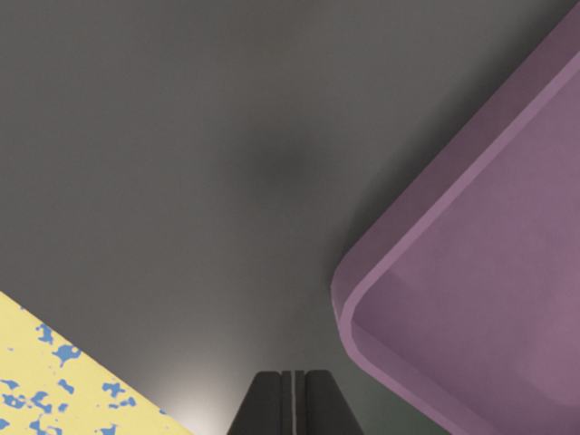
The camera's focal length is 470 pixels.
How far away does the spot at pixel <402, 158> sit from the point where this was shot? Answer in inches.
7.8
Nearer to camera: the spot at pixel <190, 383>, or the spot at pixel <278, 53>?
spot at pixel <278, 53>
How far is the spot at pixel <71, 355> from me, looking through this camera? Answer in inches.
8.9
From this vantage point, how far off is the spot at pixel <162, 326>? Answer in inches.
8.7
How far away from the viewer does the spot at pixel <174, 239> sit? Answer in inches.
8.1
